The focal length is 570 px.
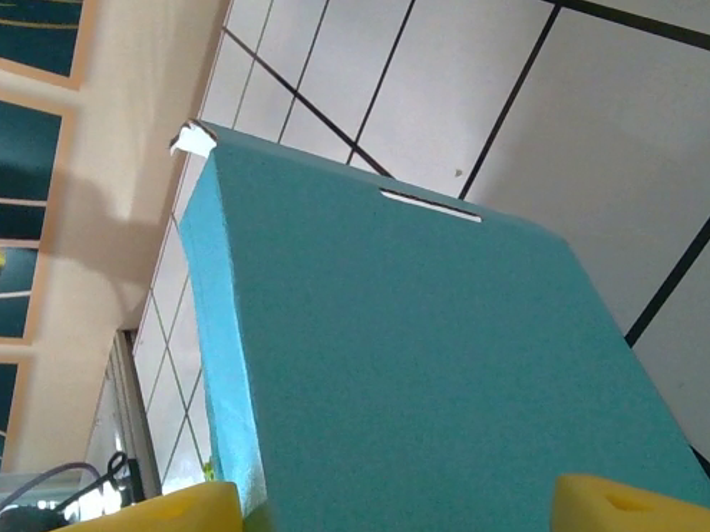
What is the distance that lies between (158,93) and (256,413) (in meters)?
0.639

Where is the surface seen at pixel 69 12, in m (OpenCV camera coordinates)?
(-0.284, -0.253, 0.590)

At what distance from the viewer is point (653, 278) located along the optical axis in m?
0.170

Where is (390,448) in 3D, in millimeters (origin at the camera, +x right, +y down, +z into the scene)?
(6, 33, 100)

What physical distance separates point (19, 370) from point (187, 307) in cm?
38.0

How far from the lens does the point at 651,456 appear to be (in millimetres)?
140

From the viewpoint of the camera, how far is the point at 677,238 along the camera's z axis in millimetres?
166

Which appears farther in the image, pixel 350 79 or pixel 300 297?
pixel 350 79

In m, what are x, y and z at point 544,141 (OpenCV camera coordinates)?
(0.072, -0.047, 0.214)

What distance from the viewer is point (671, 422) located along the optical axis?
156 mm

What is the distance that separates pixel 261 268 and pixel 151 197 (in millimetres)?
653

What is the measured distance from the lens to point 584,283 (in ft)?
0.596

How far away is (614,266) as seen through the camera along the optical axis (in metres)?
0.182

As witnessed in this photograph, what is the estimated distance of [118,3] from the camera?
60.0 cm

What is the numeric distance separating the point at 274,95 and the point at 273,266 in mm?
349

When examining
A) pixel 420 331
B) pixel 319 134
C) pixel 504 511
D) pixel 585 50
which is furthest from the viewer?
pixel 319 134

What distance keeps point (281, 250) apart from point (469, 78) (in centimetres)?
17.1

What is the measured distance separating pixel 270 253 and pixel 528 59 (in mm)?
161

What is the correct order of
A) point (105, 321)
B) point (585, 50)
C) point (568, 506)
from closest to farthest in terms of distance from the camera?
point (568, 506) → point (585, 50) → point (105, 321)

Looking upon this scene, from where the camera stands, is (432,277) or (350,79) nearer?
(432,277)

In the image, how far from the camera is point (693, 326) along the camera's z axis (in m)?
0.158

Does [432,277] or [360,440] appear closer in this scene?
[360,440]

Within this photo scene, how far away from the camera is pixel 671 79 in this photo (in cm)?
17.4
